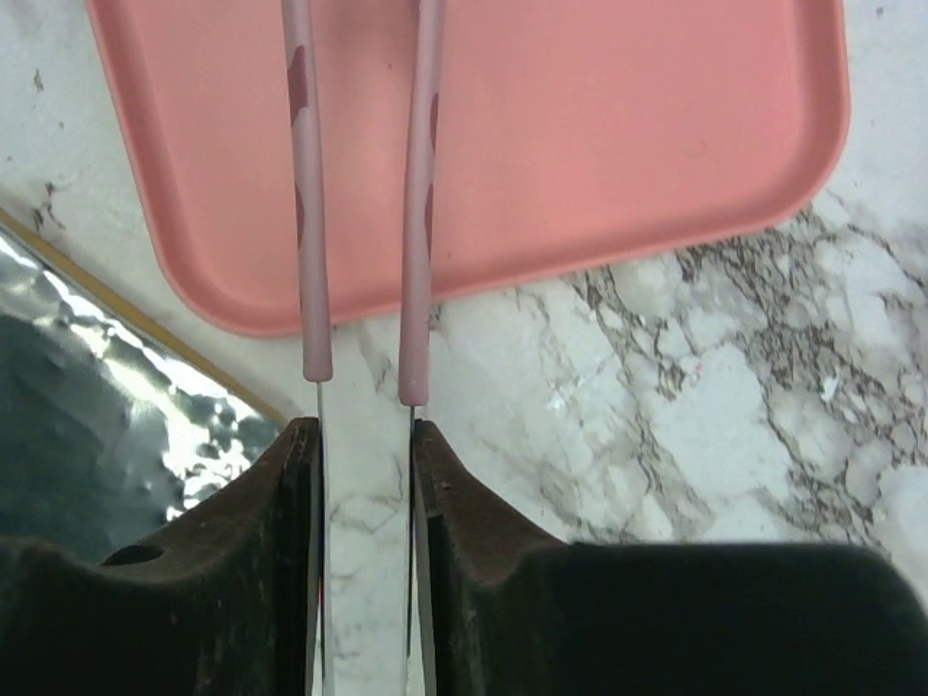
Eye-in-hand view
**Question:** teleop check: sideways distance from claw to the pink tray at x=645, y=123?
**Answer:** 8.8 cm to the right

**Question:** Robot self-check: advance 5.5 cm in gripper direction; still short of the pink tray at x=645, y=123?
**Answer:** Yes

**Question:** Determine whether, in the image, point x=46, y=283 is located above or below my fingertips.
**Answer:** Above

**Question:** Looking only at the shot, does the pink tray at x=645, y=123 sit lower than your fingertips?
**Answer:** No

